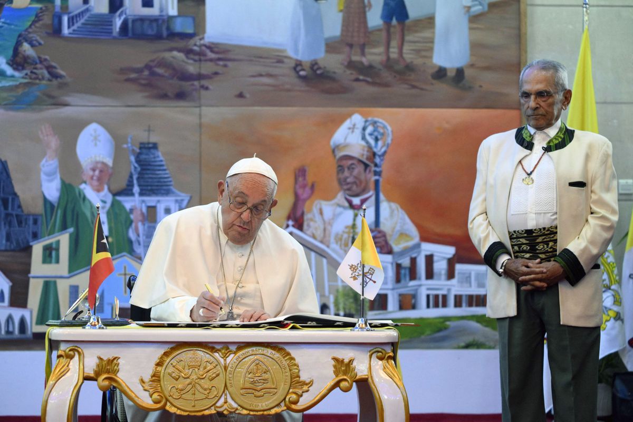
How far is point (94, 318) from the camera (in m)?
5.289
